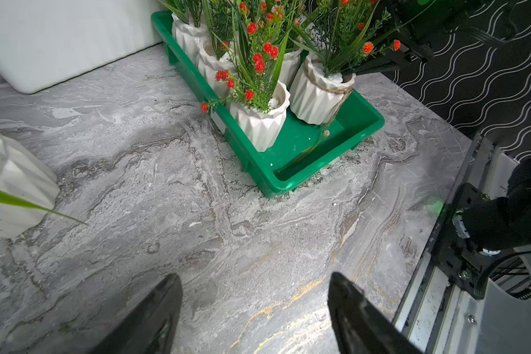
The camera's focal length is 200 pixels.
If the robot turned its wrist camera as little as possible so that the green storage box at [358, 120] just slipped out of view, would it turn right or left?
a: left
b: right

a

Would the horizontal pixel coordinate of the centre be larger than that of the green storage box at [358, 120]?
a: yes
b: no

b

